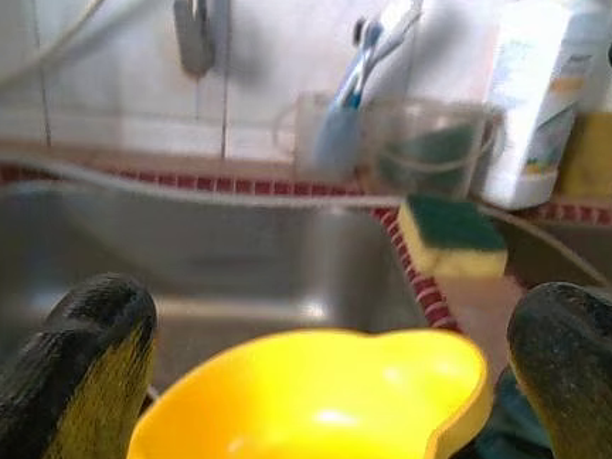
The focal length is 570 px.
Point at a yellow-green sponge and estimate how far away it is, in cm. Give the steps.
Pixel: (451, 241)
Edges: (404, 237), (500, 237)
Size in pixels = 500 - 404 = 96 px
Real size ≈ 7.5 cm
Depth = focal length * real size / size in pixels = 570 * 7.5 / 96 = 44.5 cm
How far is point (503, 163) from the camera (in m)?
0.548
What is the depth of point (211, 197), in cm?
53.6
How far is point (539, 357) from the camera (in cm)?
9.2
